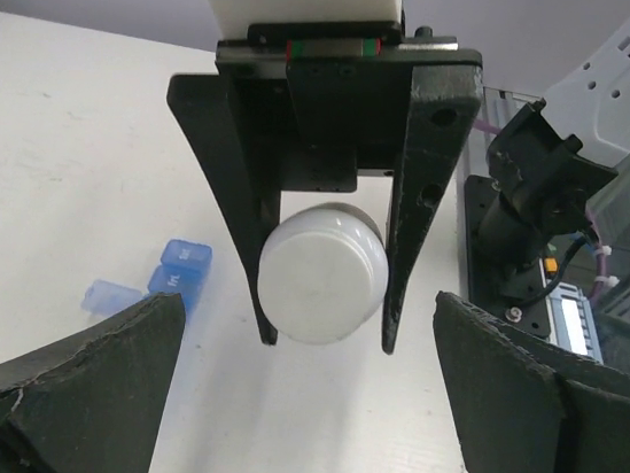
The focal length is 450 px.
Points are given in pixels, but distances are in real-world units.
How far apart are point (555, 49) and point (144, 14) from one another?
1.881 ft

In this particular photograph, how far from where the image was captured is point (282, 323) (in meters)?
0.16

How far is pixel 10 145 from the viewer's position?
0.47 meters

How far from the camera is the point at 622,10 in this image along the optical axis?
1.827 feet

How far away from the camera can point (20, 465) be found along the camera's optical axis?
66 millimetres

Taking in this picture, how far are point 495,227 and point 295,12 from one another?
329 millimetres

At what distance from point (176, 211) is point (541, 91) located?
537 mm

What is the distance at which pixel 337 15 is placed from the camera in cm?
14.2

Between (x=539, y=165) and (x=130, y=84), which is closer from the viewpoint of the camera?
(x=539, y=165)

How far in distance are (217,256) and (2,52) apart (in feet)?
1.44

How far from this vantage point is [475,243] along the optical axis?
44.6cm

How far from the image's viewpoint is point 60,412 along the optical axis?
0.08 meters

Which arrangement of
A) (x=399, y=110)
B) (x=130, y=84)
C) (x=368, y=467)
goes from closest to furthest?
(x=399, y=110)
(x=368, y=467)
(x=130, y=84)

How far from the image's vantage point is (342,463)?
0.31 m

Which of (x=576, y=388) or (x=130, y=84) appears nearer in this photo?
(x=576, y=388)

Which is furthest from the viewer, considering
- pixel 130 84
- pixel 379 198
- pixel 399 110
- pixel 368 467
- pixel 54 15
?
pixel 54 15

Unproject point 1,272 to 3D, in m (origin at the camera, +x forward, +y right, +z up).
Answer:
(0.375, -0.268, -0.031)

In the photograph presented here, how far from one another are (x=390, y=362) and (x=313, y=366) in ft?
0.21

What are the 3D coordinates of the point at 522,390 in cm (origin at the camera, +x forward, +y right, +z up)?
(8.6, 4.0, -3.0)

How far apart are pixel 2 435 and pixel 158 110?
524mm

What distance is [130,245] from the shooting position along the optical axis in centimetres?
40.9

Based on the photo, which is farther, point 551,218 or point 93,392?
point 551,218

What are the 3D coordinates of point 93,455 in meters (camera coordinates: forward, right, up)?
(0.088, -0.045, -0.044)
